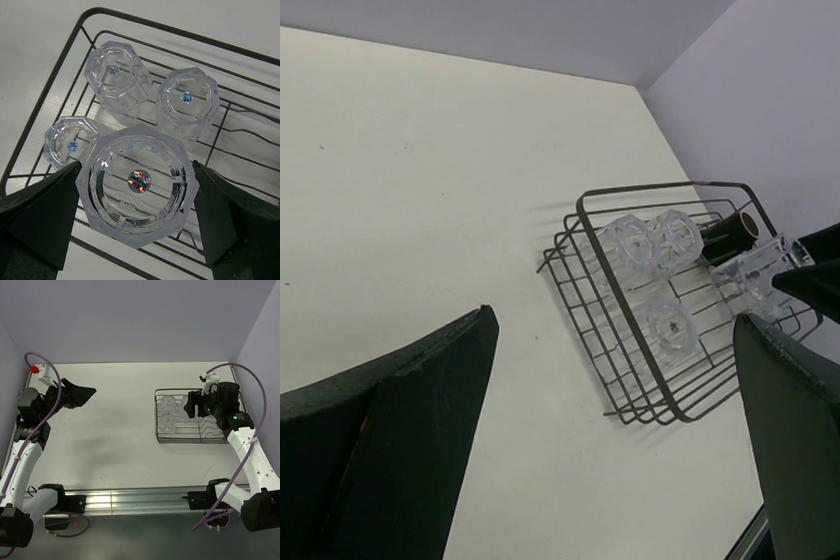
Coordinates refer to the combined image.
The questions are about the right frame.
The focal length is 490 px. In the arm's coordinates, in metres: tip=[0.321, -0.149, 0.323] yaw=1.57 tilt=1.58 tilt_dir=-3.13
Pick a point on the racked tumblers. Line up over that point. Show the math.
Racked tumblers: pixel (666, 324)
Where the gripper would land: (335, 511)
Offset right in the image ≈ 0.219 m
Offset up in the image ≈ 0.193 m
Image right, in the arm's axes = (cos(yaw), sin(yaw)) = (cos(1.57), sin(1.57)) = (0.001, 1.000)
Image up, in the arm's axes = (-sin(yaw), cos(yaw)) = (-1.000, 0.001)
Move = offset right × image right + offset up × image up = 0.219 × (0.001, 1.000) + 0.193 × (-1.000, 0.001) = (-0.193, 0.219) m
Target = tip + move = (0.321, -0.149) + (-0.193, 0.219) = (0.128, 0.070) m
Distance to move = √((-0.193)² + 0.219²) = 0.292 m
Lined up before moving (within 0.02 m)? 0.292 ≥ 0.02, so no
